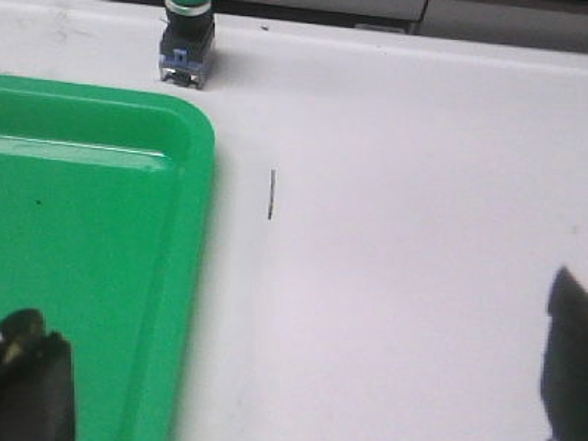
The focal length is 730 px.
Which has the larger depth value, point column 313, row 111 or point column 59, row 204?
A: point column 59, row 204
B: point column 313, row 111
B
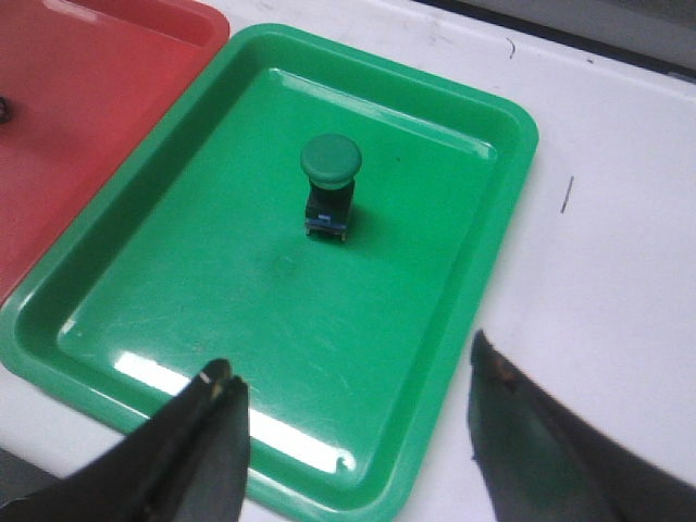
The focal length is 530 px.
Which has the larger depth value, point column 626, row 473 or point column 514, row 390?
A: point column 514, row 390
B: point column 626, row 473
A
